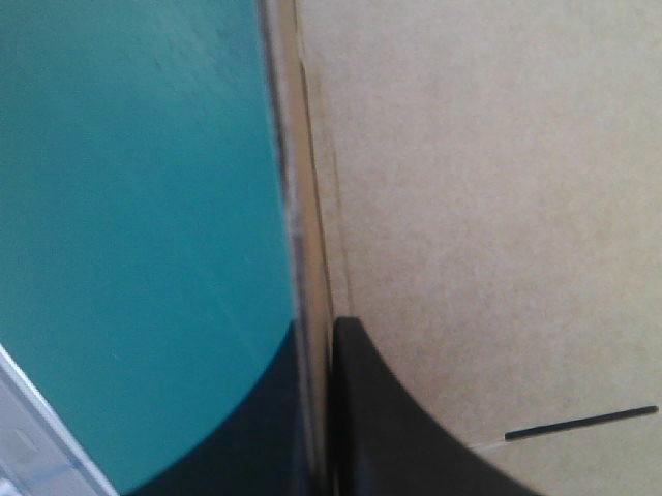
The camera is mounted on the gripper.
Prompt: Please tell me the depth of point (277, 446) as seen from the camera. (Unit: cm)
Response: 6.8 cm

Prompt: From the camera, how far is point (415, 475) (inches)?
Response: 2.4 in

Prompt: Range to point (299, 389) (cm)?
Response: 8.5 cm

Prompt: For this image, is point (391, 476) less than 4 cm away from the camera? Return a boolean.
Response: false

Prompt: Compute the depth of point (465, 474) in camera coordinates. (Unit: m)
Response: 0.062 m

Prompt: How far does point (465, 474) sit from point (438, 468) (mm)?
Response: 3 mm

